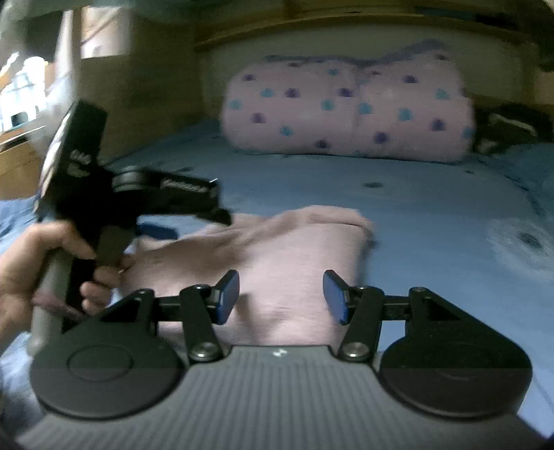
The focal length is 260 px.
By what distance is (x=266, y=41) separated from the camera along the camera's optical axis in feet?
3.882

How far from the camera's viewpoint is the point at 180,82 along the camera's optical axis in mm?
1364

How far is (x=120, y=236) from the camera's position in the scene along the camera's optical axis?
0.188 m

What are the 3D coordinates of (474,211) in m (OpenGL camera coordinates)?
(0.360, 0.010, -0.384)

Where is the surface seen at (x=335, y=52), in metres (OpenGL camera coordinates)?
(0.274, 0.833, -1.093)

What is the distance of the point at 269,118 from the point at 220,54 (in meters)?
0.885

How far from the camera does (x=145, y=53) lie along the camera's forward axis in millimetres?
1077

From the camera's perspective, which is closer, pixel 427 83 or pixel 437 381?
pixel 437 381

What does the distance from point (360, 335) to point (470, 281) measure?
26.7 centimetres

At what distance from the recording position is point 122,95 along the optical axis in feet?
3.407

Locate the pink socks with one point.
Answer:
[294, 249]

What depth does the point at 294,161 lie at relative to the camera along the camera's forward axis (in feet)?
2.586

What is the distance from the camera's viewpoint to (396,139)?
0.704 m

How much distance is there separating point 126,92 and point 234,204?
1089mm

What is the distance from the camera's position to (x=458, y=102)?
592 mm

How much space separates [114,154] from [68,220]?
1.202m

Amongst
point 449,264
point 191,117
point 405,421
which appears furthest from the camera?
point 191,117

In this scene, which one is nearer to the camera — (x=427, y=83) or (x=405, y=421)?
(x=405, y=421)
